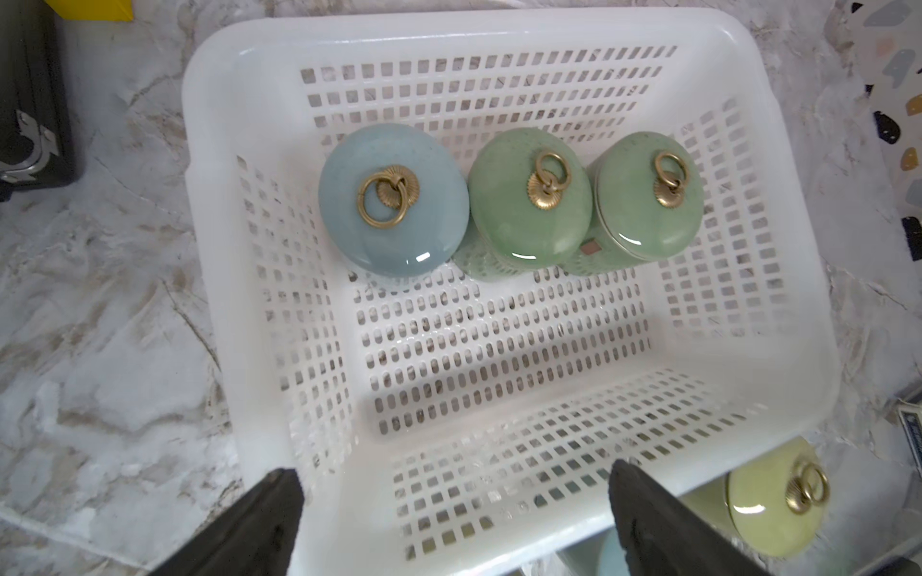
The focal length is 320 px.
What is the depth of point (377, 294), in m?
0.248
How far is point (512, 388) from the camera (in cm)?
26.8
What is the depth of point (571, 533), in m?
0.159
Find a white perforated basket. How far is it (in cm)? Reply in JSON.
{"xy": [453, 402], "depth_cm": 25.5}
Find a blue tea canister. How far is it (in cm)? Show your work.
Pixel: (395, 209)
Endpoints: (331, 236), (456, 165)
Size in the image = √((456 - 331)² + (236 - 165)²) = 144 px
True size ≈ 7.5 cm
Distance from the camera = focal length × true size / size in the image = 320 × 7.5 / 144 = 16.7 cm
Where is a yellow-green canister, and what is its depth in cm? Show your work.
Pixel: (529, 188)
Endpoints: (470, 196), (589, 220)
Size in the image = √((589 - 470)² + (220 - 196)²) = 121 px
True size ≈ 7.3 cm
Distance from the camera = focal length × true size / size in the image = 320 × 7.3 / 121 = 19.3 cm
